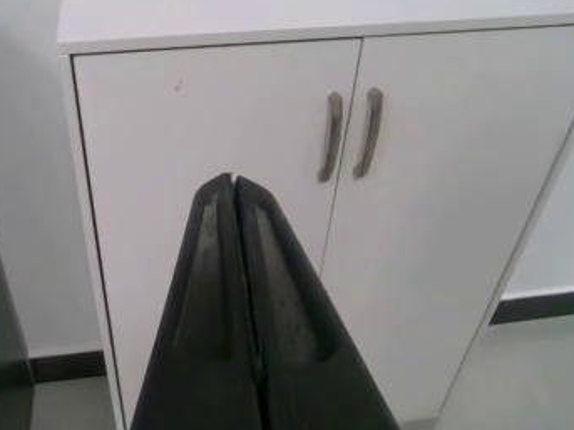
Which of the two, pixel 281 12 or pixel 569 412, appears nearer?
pixel 281 12

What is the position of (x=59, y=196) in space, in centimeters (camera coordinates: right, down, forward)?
(-34.6, -2.8, 79.8)

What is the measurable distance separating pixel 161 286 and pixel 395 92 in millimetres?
302

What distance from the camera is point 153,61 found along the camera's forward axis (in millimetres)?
443

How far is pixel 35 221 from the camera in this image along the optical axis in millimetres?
812

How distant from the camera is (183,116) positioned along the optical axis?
0.479 m

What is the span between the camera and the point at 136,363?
64.3 centimetres

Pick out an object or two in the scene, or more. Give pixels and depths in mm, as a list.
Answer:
- cabinet [225, 129]: 499 mm

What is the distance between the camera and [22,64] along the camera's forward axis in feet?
2.216

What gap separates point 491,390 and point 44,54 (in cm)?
100.0

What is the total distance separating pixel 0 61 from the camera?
2.178 ft

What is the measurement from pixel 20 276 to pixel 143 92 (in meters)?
0.562

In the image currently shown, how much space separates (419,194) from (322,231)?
11.0cm

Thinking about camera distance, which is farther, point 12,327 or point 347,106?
point 12,327

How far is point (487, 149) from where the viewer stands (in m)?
0.611

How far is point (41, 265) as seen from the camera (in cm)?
86.2

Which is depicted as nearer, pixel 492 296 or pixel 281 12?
pixel 281 12

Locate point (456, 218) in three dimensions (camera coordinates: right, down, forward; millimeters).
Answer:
(186, 4, 659)
